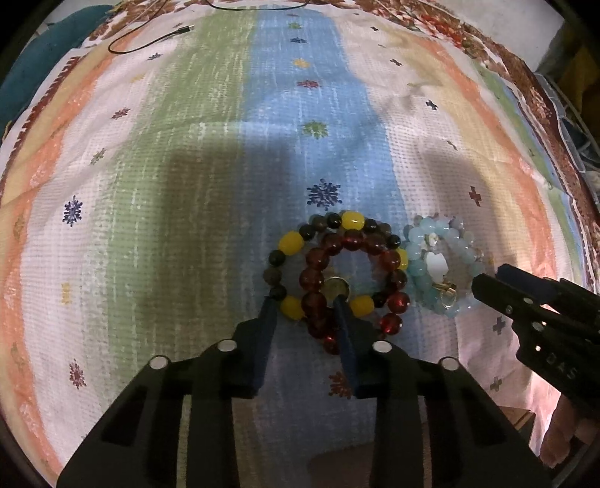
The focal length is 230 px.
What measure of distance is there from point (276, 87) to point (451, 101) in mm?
224

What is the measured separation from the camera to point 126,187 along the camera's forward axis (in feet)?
0.387

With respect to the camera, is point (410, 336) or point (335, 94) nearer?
point (410, 336)

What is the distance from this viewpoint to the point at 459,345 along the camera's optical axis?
0.127 meters

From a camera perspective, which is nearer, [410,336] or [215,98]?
[410,336]

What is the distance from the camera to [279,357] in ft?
0.370

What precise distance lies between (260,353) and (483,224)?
19.8cm

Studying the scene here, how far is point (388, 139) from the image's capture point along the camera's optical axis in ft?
0.532

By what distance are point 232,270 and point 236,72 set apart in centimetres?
18.9

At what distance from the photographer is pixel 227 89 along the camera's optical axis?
0.522 ft

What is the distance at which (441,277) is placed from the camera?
0.137m

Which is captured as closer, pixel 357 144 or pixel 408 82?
pixel 357 144

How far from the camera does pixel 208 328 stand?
0.359 feet

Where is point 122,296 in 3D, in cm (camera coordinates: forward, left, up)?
(10.2, 10.6, -2.8)

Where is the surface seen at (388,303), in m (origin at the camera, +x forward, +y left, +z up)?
(0.124, -0.049, -0.032)

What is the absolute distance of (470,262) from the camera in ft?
0.465

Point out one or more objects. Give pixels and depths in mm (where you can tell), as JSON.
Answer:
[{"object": "striped woven cloth", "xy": [187, 169], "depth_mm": 131}, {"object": "dark red bead bracelet", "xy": [352, 240]}, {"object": "pale blue bead bracelet", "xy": [420, 268]}, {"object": "small gold ring", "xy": [336, 288]}, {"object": "yellow-and-black bead bracelet", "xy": [290, 242]}, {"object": "black cable", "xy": [183, 29]}]

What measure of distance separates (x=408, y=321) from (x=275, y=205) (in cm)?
10.9
